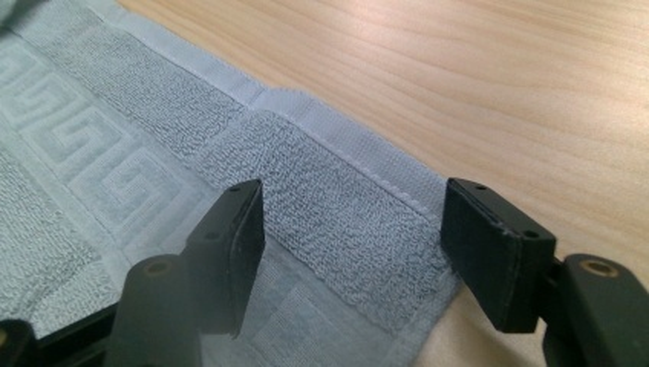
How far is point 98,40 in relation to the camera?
0.674 ft

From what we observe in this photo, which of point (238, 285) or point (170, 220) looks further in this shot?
point (170, 220)

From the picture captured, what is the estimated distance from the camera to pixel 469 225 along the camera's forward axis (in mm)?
82

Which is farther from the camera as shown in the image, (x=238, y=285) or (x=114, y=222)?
(x=114, y=222)

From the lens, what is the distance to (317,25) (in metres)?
0.17

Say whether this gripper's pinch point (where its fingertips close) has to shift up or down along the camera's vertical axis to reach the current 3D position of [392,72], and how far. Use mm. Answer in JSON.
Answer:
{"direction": "up", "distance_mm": 56}

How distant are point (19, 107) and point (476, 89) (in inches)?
9.51

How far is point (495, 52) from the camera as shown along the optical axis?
14.6cm

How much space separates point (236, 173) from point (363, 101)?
62 millimetres

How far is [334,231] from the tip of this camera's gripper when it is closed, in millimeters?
16

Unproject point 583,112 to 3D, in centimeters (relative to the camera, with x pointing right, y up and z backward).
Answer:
(9.8, 2.7, -12.5)

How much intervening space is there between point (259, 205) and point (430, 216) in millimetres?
51

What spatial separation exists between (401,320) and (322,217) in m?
0.04

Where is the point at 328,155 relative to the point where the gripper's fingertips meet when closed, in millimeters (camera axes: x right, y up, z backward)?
(-7, 18, -23)

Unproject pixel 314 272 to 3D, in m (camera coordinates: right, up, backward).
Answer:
(-0.003, -0.032, -0.117)

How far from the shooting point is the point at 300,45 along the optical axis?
16.7cm

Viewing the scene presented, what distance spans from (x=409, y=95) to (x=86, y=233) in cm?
15.0

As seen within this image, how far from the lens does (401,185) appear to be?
108mm

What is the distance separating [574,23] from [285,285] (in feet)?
0.55

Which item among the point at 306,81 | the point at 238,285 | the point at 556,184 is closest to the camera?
the point at 238,285

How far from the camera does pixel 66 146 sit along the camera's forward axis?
0.550ft

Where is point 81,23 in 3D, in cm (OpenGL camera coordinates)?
(-15.9, 10.5, -21.7)

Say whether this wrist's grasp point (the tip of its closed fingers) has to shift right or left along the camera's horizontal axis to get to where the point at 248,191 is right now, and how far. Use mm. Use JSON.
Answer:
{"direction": "left", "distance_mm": 30}

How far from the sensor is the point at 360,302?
0.11 metres

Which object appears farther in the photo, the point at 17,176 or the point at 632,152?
the point at 17,176

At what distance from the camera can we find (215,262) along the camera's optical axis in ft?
0.23

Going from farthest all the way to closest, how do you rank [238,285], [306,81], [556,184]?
[306,81] > [556,184] > [238,285]
